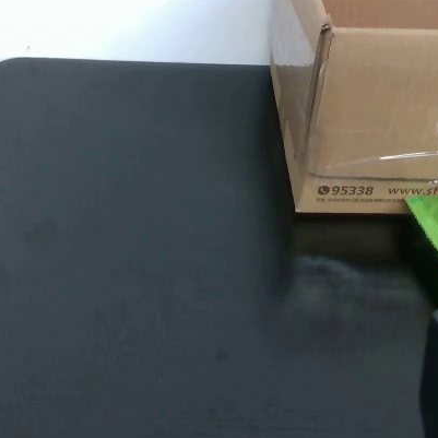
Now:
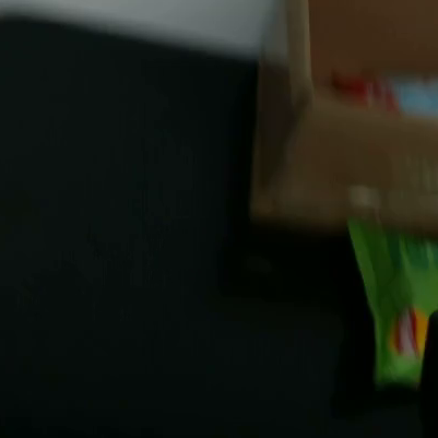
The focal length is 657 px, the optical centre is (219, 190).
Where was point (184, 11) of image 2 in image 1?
[185, 40]
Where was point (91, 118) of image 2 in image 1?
[107, 149]
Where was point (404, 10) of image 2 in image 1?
out of view
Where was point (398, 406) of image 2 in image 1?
out of view
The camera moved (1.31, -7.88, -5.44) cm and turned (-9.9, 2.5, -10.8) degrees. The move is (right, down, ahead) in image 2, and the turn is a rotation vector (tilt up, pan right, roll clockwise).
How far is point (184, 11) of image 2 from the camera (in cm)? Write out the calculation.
Same point in image 1: (185, 40)
Lens distortion: small
Corrected for the turn = (185, 40) rotated by (9.9, -2.5, 10.8) degrees = (195, -92)
Disparity in y = -92 - 11 = -103 px
Pixels from centre = -92 - 190 = -282 px
Depth = (focal length × move down - pixels from centre × move ahead) / disparity = (657 × (-7.88) - (-282) × (-5.44)) / (-103) = (-5177.16 - 1534.08) / (-103) = -6711.24 / (-103) = 65.2 cm
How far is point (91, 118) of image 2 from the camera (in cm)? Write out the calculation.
Same point in image 1: (107, 149)
Lens distortion: small
Corrected for the turn = (107, 149) rotated by (9.9, -2.5, 10.8) degrees = (95, 8)
Disparity in y = 8 - 118 = -110 px
Pixels from centre = 8 - 190 = -182 px
Depth = (focal length × move down - pixels from centre × move ahead) / disparity = (657 × (-7.88) - (-182) × (-5.44)) / (-110) = (-5177.16 - 990.08) / (-110) = -6167.24 / (-110) = 56.1 cm
